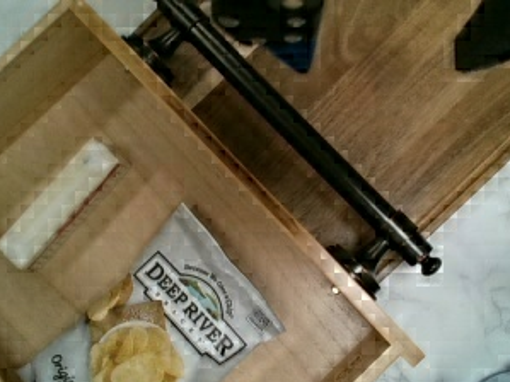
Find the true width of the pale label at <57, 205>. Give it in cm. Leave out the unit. 3.3
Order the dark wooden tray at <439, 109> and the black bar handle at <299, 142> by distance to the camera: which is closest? black bar handle
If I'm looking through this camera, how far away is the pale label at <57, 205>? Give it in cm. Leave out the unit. 41.3
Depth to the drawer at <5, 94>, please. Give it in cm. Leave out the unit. 40.5
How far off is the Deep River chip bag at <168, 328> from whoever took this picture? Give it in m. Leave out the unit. 0.397
